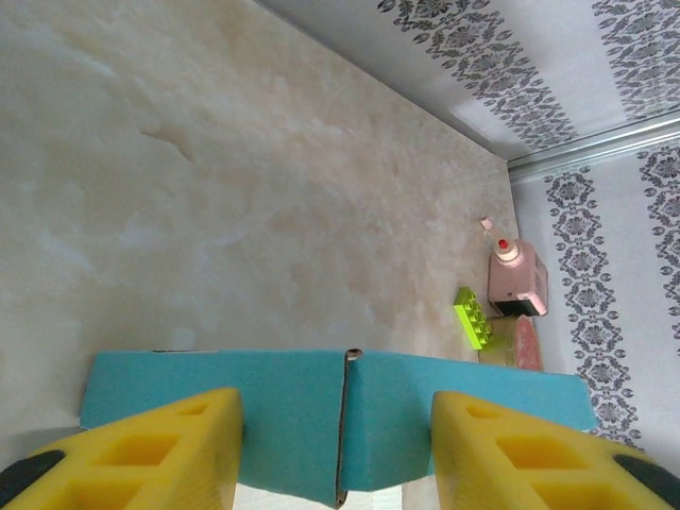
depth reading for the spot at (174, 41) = 22.2 centimetres.
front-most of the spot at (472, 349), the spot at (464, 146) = The spot at (472, 349).
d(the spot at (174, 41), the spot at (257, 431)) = 21.4 centimetres.
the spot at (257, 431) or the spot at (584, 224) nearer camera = The spot at (257, 431).
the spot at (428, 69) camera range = 42.8 centimetres.
